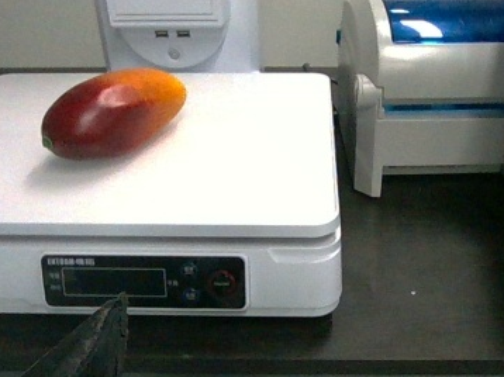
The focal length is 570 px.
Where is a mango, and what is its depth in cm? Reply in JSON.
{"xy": [113, 111], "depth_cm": 39.9}
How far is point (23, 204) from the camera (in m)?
0.372
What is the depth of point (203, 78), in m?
0.588
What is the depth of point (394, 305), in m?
0.416
